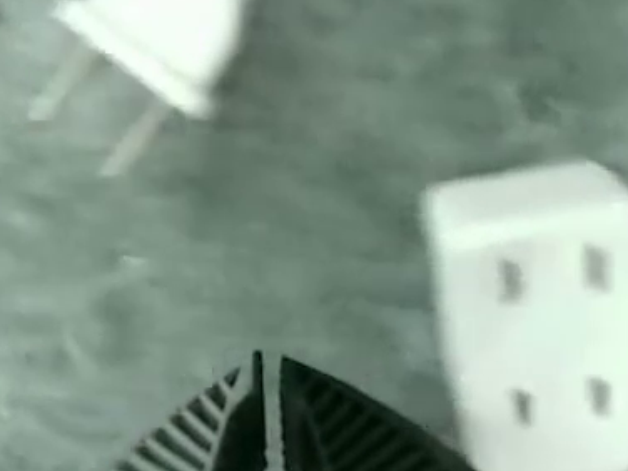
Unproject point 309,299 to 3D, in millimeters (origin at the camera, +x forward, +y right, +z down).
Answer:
(124, -1, 11)

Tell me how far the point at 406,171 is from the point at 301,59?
2.4 cm

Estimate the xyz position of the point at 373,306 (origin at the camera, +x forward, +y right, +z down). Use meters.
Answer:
(0.125, 0.010, 0.012)

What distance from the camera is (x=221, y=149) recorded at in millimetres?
118

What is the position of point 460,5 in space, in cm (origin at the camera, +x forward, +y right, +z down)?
(11.3, 2.2, -3.4)

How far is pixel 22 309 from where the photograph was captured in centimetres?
12.4

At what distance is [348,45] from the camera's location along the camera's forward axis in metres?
0.114

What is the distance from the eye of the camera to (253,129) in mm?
117

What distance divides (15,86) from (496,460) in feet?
0.305

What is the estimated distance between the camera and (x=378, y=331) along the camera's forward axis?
0.414ft

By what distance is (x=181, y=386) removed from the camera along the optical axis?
0.419 feet

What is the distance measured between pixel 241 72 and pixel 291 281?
34mm

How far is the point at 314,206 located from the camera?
120 mm

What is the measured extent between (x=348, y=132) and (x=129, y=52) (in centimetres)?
3.5

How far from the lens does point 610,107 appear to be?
0.388 feet

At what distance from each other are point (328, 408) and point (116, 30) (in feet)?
0.192

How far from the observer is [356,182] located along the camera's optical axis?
0.392ft

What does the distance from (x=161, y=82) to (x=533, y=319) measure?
0.207 ft
